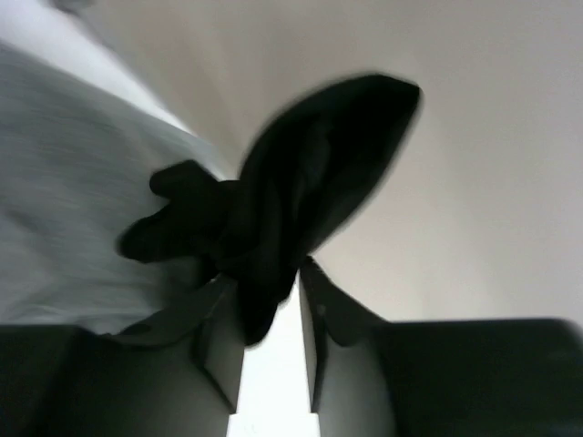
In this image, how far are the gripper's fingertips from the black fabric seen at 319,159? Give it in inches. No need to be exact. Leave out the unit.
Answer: 2
